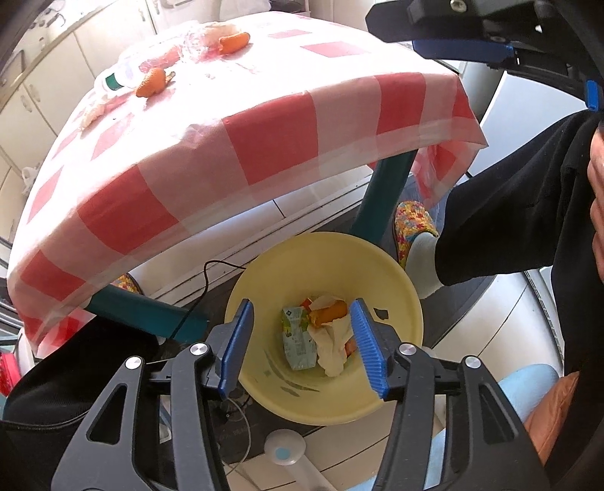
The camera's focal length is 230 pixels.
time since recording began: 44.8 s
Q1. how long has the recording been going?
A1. 44.8 seconds

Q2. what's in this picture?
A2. a gripper is held over a round yellow bin with some rubbish in it, next to a table with a red and white checked cloth, and someone in dark trousers and colourful footwear is nearby.

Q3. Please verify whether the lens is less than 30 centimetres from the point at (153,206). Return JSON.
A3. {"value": true}

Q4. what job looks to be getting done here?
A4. it looks like rubbish is being cleared off the table into a bin.

